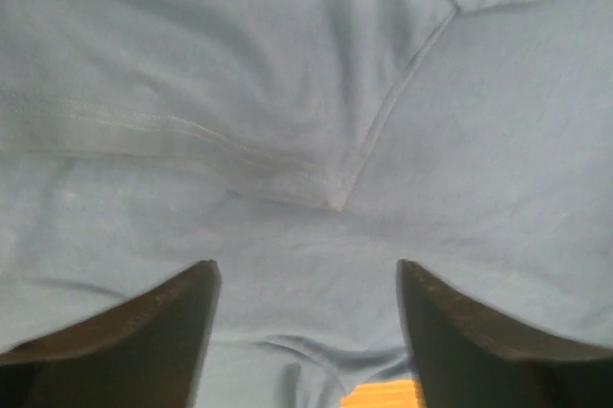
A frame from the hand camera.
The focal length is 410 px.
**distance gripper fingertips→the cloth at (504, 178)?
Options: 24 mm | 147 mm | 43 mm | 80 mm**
147 mm

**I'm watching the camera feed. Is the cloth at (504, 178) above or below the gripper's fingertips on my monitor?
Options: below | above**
above

